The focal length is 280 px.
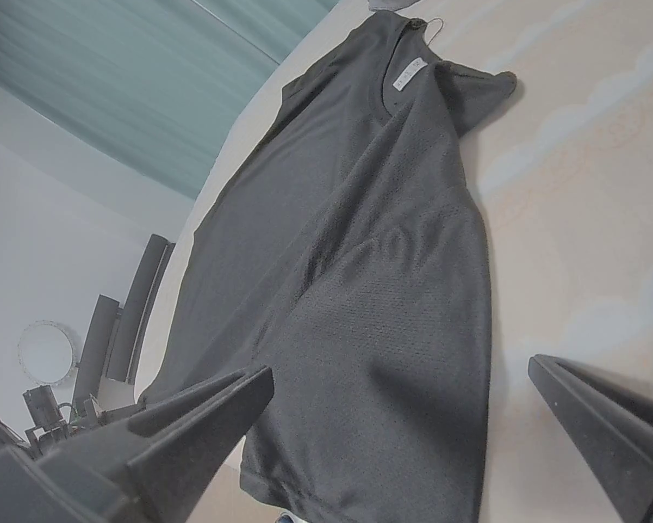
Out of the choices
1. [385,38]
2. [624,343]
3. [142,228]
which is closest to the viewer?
[624,343]

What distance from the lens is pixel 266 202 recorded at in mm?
329

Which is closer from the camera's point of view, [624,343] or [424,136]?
[624,343]

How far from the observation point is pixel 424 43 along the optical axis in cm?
18.8

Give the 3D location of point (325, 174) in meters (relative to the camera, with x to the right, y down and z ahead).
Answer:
(-0.002, -0.073, 0.234)

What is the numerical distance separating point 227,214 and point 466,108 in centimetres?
42.6

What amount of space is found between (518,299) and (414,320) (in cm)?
4.2

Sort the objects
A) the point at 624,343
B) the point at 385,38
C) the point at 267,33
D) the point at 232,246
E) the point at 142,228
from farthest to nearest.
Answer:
the point at 142,228
the point at 267,33
the point at 232,246
the point at 385,38
the point at 624,343

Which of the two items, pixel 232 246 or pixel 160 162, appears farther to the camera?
pixel 160 162

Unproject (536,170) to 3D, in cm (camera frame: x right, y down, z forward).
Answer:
(8.3, -3.6, 8.8)

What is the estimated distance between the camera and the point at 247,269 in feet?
0.99

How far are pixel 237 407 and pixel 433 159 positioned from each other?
131 millimetres

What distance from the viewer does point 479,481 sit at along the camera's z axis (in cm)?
7.2

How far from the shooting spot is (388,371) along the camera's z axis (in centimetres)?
10.9

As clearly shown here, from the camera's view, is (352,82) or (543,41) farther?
(352,82)

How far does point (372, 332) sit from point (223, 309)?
9.53 inches

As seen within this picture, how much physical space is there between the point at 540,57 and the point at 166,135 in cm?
273.4

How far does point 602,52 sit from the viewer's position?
0.220ft

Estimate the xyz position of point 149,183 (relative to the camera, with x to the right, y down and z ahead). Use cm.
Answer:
(-172.9, -68.7, 251.4)

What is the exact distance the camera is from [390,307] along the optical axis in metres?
0.12

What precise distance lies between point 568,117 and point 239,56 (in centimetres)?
200.3

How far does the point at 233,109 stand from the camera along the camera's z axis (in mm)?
1893

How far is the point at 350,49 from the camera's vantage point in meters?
0.30
